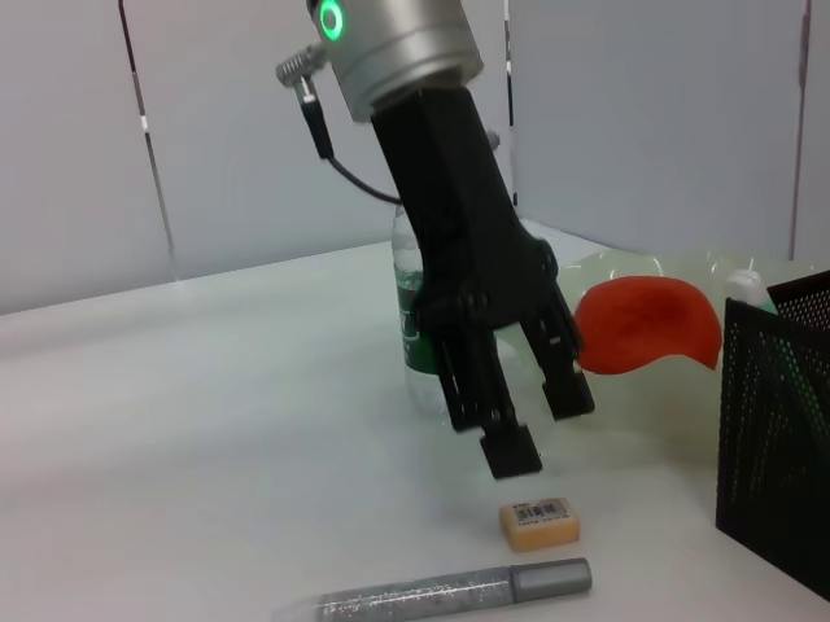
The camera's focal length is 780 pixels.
Out of the bottle at (419, 353) and the eraser, the one further from the camera is the bottle.
The eraser measures 2.0 cm across.
The estimated length of the eraser is 3.4 cm.
The Euclidean distance from the eraser at (546, 524) to the pen holder at (773, 463) measures 9.9 cm.
